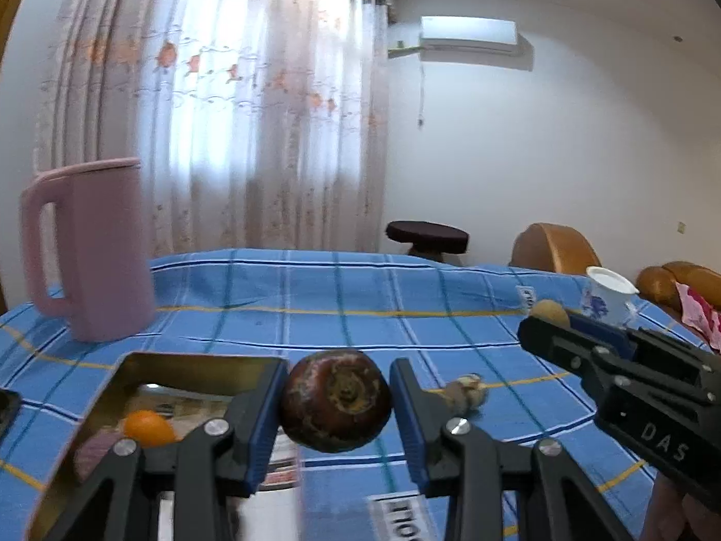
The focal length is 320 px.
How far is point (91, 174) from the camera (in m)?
0.250
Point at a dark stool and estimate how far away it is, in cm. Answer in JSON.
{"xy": [431, 240], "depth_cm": 205.5}
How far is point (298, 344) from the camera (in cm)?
35.2
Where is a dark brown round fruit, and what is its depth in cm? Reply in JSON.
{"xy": [336, 401], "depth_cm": 9.9}
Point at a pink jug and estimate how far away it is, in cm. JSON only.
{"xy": [107, 303], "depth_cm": 30.4}
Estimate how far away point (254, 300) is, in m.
0.424
